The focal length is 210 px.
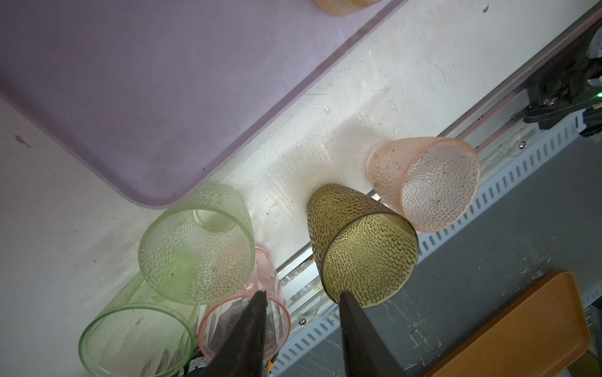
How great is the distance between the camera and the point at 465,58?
0.729 ft

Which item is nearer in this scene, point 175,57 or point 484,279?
point 175,57

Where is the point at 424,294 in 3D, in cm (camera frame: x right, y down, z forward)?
(18.0, 15.1, 31.1)

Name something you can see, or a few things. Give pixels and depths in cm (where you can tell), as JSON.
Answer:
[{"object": "peach dimpled tumbler", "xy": [426, 186], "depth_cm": 21.5}, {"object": "pink faceted tumbler", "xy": [275, 281], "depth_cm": 19.4}, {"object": "pale green dimpled tumbler", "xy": [195, 248]}, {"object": "olive tumbler", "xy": [361, 251]}]

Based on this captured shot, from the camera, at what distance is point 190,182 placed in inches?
7.77

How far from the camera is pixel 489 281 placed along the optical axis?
0.333 meters

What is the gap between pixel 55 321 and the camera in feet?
0.703

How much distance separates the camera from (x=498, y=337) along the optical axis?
1.174 feet

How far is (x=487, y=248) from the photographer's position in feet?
1.018

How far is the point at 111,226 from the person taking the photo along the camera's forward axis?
19.8 cm

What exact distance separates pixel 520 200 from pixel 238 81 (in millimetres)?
396

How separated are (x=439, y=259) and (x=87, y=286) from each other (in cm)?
41.8

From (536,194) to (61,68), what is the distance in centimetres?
54.1

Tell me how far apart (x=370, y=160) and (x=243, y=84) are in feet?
0.471

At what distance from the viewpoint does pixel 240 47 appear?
6.82 inches

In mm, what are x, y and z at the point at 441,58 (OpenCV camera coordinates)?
(144, -122, 217)

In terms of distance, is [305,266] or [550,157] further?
[550,157]

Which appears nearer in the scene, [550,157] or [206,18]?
[206,18]
